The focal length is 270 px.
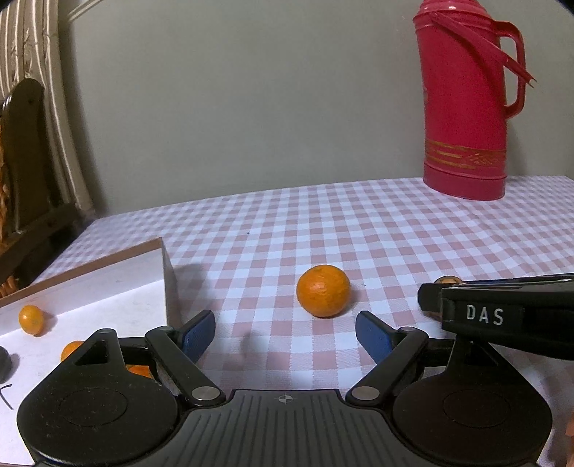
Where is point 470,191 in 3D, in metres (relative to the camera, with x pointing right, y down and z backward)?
(0.272, -0.066, -0.334)

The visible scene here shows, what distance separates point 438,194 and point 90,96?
719 millimetres

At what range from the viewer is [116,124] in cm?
46.6

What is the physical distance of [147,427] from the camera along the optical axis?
0.137 feet

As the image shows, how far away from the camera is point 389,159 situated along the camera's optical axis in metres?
0.463

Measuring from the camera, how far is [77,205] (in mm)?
492

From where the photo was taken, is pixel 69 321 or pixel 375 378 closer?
pixel 375 378

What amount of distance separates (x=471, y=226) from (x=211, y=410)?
32.9 cm

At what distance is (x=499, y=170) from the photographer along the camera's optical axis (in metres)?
0.312

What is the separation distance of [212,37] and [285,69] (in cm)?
15.2

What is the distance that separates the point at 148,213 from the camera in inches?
18.56

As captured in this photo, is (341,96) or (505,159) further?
(341,96)

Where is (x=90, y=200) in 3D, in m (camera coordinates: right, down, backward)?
(-0.470, -0.086, -0.524)

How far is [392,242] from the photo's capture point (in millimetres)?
268

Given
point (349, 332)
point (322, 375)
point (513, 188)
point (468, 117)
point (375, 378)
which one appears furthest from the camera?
point (513, 188)

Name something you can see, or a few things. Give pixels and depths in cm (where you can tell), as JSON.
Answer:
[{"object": "tall red thermos jug", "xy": [464, 106], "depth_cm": 29.0}, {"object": "shallow white box", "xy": [104, 300], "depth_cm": 23.4}, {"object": "dark wooden chair", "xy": [20, 179]}]

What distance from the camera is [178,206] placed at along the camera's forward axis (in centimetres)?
47.3
